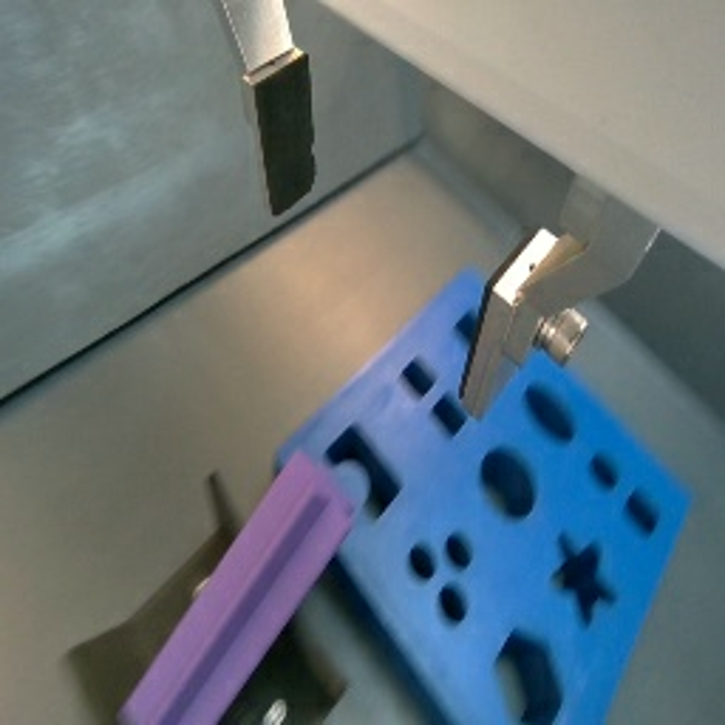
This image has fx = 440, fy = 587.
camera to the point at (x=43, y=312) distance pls 34.5 cm.
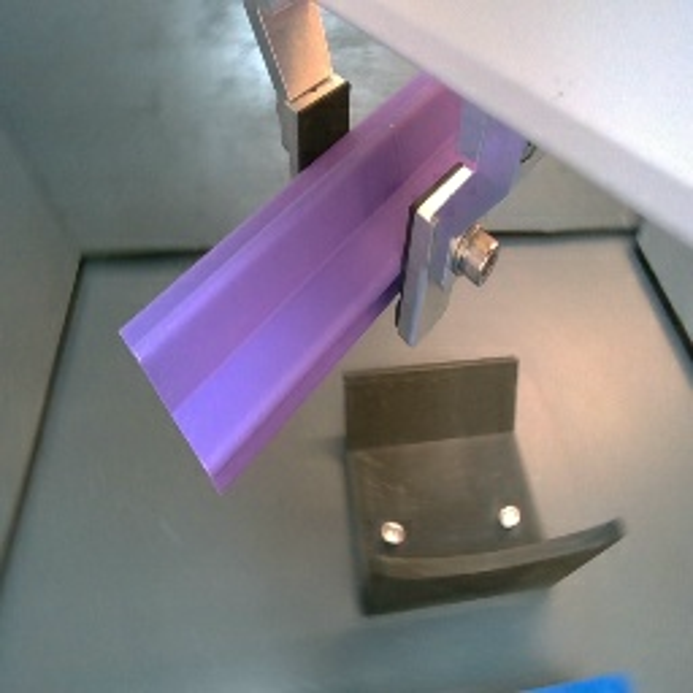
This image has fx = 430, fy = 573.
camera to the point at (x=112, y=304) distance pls 33.4 cm.
